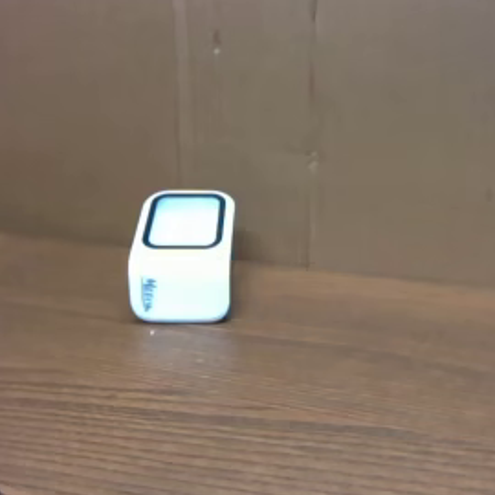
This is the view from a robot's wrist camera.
From the look of it, the small white box-shaped plastic scanner is 525mm from the camera.
The real width of the small white box-shaped plastic scanner is roughly 87mm.
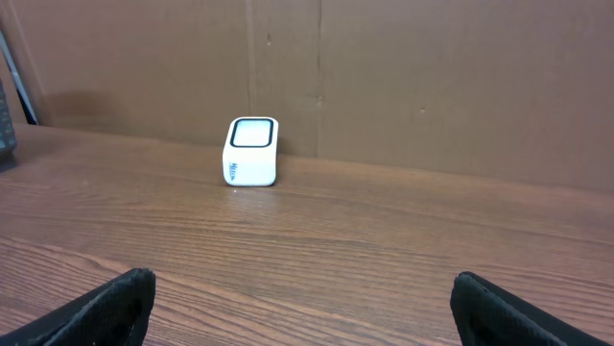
From the look of it, the small white box-shaped plastic scanner is 524mm from the camera.
